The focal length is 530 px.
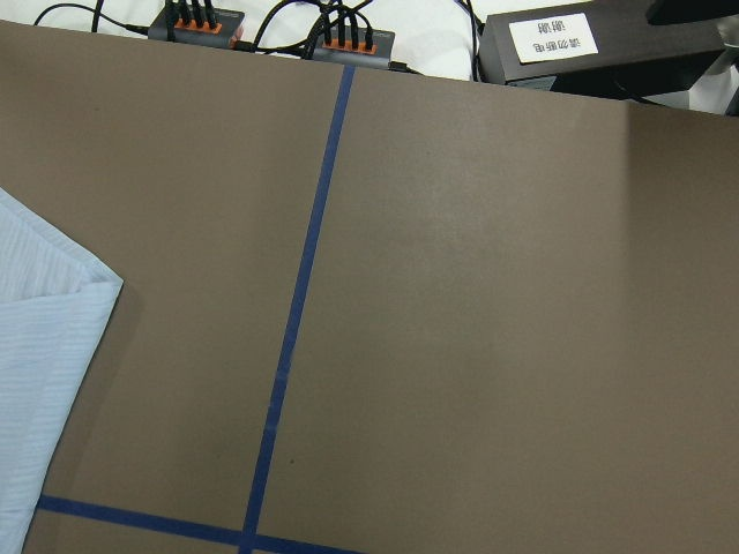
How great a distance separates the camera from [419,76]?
48.6 centimetres

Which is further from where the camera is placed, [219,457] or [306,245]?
[306,245]

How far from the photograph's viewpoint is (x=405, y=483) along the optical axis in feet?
1.280

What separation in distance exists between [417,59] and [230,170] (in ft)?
0.918

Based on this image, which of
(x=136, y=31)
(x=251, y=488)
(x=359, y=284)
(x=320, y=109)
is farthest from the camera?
(x=136, y=31)

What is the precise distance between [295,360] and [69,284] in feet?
0.644

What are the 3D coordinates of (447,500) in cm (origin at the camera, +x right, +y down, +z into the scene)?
(5.5, 16.3, 38.7)

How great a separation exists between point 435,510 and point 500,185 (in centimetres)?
26.5

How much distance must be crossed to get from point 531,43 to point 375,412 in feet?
1.307

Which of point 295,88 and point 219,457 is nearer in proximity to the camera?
point 219,457

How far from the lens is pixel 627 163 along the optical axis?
46.2cm

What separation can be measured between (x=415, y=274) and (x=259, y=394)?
6.08 inches

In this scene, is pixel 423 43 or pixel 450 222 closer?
pixel 450 222

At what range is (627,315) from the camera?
0.425 meters

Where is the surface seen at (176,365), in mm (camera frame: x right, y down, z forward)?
(-152, 70, 416)

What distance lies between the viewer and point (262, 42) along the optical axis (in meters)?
0.611

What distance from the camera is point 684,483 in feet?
1.278

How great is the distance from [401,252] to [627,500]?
24.9 centimetres

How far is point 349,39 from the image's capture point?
584mm

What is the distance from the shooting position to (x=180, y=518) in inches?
15.12

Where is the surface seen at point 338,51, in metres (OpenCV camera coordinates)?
(-0.035, -0.245, 0.583)

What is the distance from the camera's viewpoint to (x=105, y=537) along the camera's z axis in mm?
381

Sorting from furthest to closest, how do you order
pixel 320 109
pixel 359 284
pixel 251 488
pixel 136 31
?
pixel 136 31 → pixel 320 109 → pixel 359 284 → pixel 251 488
